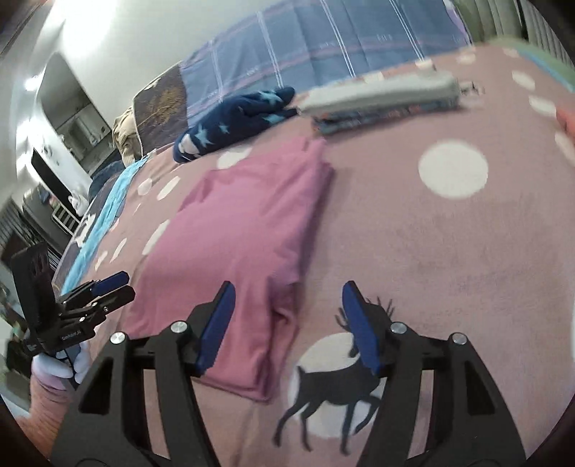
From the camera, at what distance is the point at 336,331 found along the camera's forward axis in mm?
132

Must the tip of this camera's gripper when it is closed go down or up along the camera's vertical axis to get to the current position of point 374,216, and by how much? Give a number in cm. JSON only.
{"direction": "up", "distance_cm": 4.6}

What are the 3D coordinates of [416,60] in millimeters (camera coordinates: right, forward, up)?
(509, 574, 663)

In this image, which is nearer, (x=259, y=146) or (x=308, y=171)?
(x=308, y=171)

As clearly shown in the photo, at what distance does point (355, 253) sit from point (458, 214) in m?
0.088

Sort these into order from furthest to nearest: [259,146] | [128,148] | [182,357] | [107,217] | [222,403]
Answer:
[128,148] > [107,217] > [259,146] > [222,403] > [182,357]

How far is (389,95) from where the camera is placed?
0.716 feet

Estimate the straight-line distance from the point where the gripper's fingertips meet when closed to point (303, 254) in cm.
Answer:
5.5

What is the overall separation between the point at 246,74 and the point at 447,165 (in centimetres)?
100.0

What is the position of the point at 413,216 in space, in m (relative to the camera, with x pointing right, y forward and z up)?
(0.097, 0.152, 0.008)

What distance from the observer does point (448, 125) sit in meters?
0.182

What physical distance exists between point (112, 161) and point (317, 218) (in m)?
3.602

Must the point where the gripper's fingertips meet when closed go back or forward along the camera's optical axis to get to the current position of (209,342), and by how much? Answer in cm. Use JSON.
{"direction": "back", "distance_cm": 5.5}

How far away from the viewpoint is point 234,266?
0.603 ft

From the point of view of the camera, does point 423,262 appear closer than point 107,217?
Yes

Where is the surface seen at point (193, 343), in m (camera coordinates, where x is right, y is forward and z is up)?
(-0.035, 0.068, -0.043)

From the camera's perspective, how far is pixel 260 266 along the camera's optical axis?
6.75 inches

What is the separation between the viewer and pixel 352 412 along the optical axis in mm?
92

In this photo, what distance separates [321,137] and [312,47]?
2.470 ft

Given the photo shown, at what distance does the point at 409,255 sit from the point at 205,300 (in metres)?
0.172

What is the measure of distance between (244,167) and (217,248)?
152 millimetres

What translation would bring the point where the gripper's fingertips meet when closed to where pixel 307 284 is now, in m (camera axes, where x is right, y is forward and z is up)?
(0.013, 0.034, -0.006)

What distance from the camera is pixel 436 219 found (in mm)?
139

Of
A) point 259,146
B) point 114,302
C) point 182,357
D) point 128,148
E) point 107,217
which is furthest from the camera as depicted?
point 128,148

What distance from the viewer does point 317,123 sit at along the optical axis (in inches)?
10.75

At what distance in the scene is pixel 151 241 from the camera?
31.9 cm
